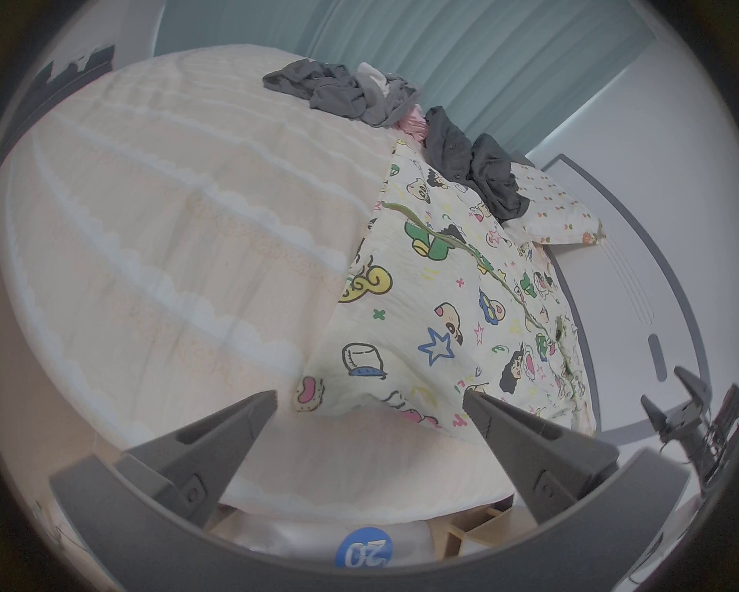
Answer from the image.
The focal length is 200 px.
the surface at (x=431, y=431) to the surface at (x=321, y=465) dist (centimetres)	8
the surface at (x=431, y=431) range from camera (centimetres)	12
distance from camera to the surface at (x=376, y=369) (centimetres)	12
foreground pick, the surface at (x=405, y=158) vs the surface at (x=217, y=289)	surface at (x=217, y=289)
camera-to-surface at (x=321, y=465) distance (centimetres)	9
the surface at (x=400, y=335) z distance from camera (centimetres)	13
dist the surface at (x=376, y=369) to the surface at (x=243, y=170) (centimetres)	19
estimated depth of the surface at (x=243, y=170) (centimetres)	14
